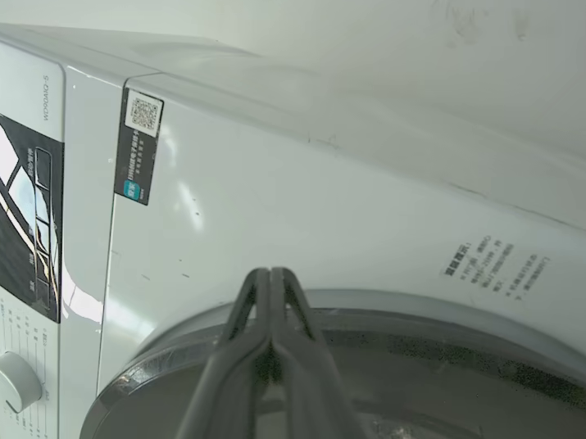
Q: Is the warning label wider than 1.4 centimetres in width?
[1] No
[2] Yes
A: 2
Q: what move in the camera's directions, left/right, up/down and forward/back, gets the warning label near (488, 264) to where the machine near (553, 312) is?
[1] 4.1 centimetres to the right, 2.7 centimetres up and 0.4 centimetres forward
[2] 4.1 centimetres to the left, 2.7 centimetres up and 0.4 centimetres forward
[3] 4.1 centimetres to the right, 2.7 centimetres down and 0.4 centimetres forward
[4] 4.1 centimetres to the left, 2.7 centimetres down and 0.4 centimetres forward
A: 3
